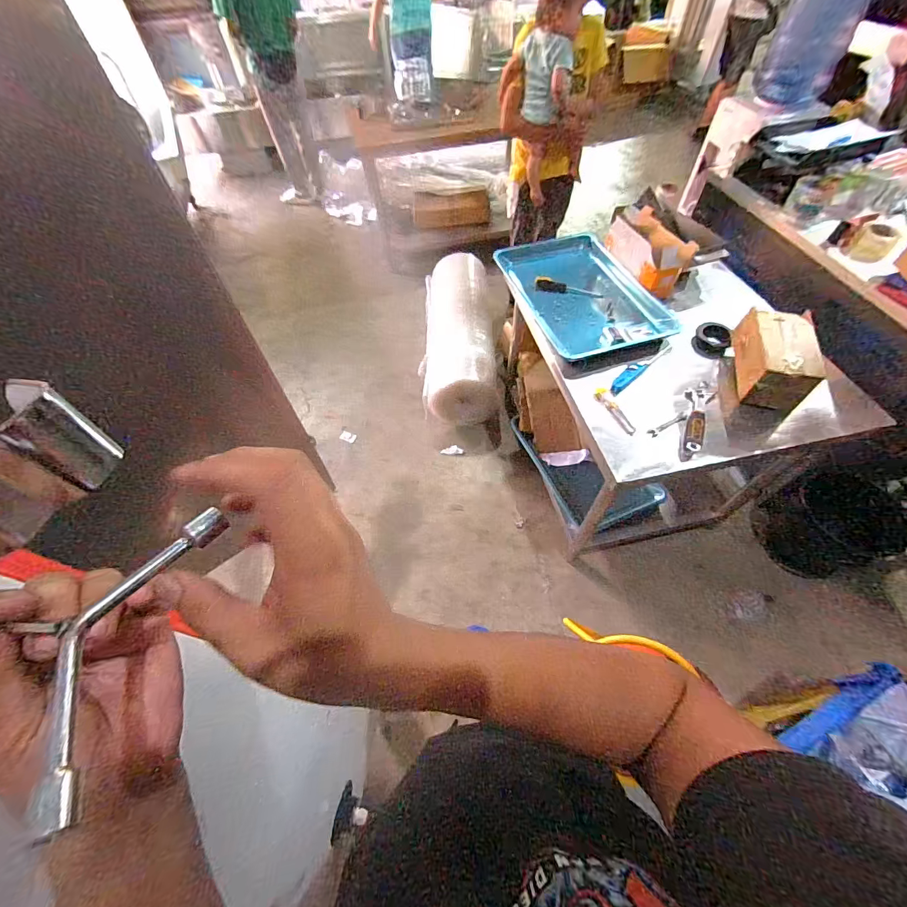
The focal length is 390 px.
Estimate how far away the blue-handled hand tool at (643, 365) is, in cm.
109.6
